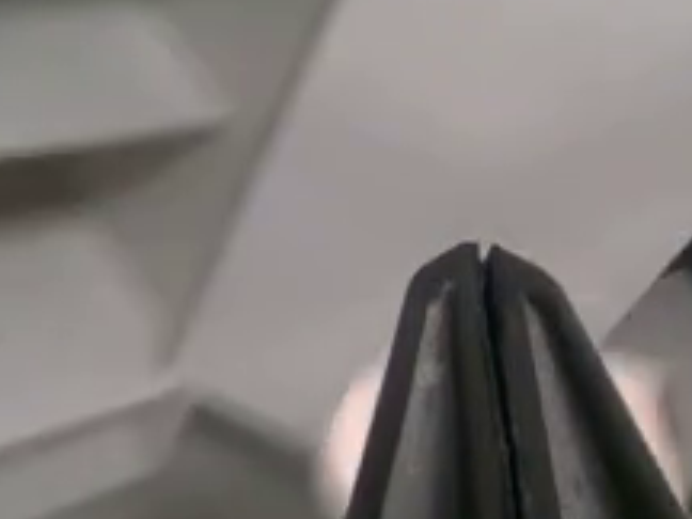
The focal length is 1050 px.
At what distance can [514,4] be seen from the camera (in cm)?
64.5

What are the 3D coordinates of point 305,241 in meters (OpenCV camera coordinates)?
(-0.030, -0.012, 0.775)

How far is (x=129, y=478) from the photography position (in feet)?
3.015

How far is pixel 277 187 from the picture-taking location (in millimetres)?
745

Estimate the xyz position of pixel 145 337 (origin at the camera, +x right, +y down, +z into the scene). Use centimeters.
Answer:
(-16.8, 6.7, 88.0)

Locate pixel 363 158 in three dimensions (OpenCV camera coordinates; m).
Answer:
(0.012, -0.068, 0.725)

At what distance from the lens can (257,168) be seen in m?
0.732

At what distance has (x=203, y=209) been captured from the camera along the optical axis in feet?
2.566

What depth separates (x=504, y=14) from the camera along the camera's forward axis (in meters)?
0.651

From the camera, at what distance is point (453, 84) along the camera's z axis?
0.684 m

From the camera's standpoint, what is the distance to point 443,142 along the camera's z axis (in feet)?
2.337

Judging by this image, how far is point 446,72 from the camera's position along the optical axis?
2.229ft
